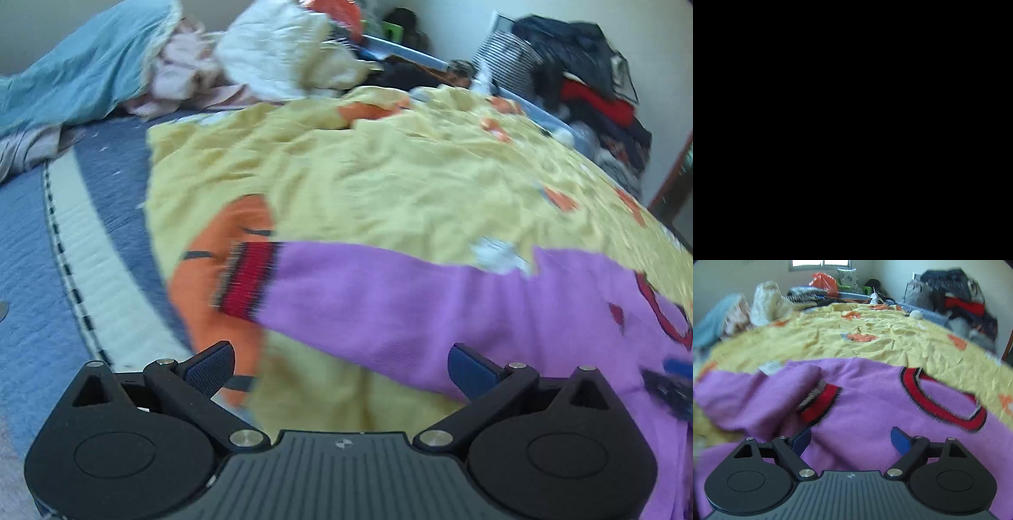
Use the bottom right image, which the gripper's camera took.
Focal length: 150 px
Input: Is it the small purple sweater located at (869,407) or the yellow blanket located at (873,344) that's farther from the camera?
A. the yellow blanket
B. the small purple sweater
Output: A
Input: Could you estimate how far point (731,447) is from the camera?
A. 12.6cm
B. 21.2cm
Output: A
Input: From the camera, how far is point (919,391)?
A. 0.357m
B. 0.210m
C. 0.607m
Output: B
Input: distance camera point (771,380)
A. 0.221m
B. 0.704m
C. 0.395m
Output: A
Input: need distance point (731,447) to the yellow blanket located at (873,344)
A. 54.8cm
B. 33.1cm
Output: B
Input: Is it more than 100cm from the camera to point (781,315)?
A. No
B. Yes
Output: A
